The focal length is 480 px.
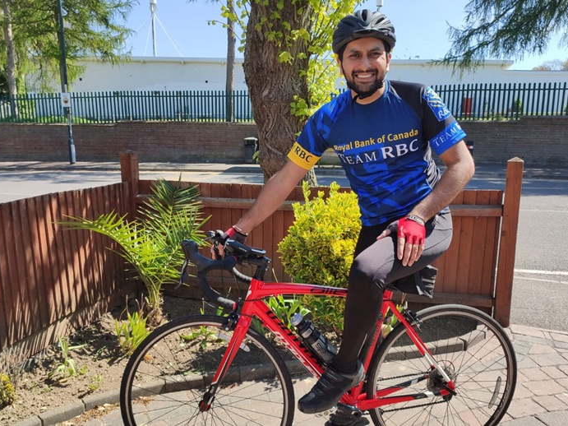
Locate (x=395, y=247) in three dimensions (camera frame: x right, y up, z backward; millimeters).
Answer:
(529, -161, -2262)

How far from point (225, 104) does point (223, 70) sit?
10684mm

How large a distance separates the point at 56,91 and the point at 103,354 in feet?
98.2

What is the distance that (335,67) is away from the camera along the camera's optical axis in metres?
5.06

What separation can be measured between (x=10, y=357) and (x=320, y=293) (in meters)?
2.23

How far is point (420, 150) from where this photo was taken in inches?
96.5

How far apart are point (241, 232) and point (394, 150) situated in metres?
0.91

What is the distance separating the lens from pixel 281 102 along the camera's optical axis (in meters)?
4.76

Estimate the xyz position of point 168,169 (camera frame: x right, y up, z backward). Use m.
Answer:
(-4.17, 1.56, -17.29)

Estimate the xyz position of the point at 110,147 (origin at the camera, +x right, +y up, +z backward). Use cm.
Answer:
(-735, 277, -2022)

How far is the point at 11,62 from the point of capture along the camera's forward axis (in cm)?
2067

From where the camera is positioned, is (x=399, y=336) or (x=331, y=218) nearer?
(x=399, y=336)

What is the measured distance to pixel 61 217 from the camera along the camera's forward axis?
3830 millimetres

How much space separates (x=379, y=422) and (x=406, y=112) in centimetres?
173

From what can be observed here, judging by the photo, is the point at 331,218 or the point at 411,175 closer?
the point at 411,175

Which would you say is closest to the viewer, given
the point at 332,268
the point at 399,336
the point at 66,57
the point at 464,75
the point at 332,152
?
the point at 399,336

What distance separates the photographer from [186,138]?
1981 centimetres

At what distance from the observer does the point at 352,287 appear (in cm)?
224

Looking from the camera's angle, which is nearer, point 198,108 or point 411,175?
point 411,175

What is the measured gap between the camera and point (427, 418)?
116 inches

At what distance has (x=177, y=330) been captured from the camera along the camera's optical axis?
94.7 inches

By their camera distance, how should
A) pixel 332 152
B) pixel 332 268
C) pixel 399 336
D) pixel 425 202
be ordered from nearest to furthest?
pixel 425 202 → pixel 399 336 → pixel 332 268 → pixel 332 152

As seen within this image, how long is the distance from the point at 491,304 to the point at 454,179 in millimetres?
2491
